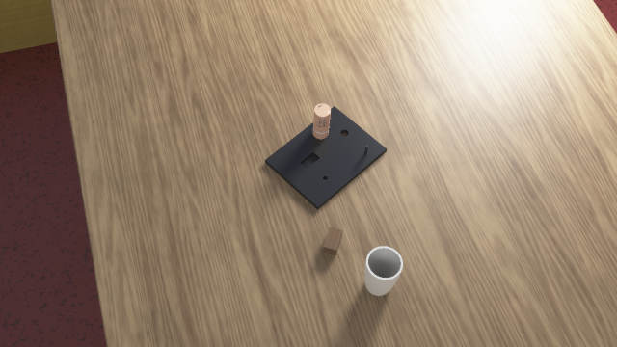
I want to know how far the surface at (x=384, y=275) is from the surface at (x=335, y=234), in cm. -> 9.6
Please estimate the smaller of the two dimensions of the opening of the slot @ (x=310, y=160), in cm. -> 1.6
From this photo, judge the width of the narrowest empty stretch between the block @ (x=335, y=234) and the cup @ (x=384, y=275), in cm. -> 5.5
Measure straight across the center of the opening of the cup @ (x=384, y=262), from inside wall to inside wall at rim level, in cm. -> 4.6
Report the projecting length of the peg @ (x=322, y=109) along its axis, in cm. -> 6.3
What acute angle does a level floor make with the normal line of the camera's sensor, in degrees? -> 58
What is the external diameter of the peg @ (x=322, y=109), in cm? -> 2.6
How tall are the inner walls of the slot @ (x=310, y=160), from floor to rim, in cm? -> 0.7
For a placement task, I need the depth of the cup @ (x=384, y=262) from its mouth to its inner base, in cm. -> 7.3
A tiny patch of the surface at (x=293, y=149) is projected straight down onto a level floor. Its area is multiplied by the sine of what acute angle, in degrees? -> 90
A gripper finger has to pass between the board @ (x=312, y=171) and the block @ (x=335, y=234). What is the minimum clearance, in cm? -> 4.3
